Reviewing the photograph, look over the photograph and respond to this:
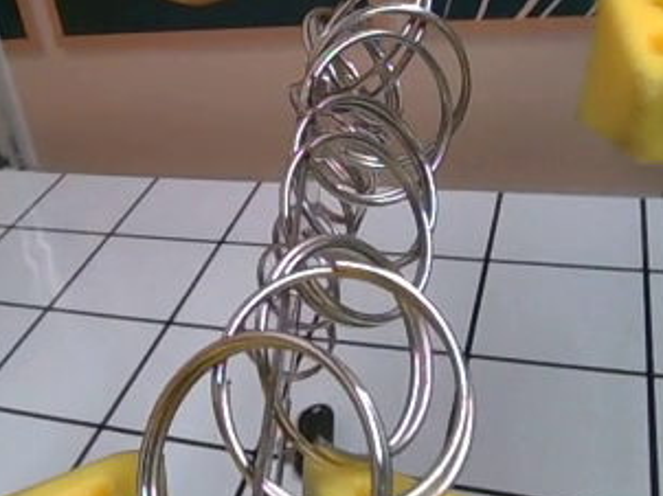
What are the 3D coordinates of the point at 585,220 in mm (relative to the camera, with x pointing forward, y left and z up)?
(648, -179, 21)

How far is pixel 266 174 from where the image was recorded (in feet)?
2.733

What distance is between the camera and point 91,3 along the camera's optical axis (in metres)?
0.790

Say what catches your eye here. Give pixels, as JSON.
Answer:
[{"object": "rings", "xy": [361, 222]}]

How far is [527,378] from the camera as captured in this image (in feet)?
1.710

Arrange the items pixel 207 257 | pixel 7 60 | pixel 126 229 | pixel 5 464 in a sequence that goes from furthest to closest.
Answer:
pixel 7 60 → pixel 126 229 → pixel 207 257 → pixel 5 464

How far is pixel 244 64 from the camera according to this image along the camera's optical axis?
2.565 feet

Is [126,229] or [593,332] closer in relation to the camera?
[593,332]

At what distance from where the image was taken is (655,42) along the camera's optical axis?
0.163 metres

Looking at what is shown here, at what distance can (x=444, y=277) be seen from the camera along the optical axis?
0.607 m

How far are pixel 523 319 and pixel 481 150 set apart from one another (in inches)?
9.25

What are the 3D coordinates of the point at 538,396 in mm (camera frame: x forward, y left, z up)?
(509, -114, -81)

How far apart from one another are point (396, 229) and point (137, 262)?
0.199 meters

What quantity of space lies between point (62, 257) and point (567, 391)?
391 mm

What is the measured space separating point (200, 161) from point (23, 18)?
0.748ft

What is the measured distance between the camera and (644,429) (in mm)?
481

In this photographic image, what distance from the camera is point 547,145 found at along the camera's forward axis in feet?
2.444

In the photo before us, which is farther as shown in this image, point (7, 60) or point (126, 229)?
point (7, 60)
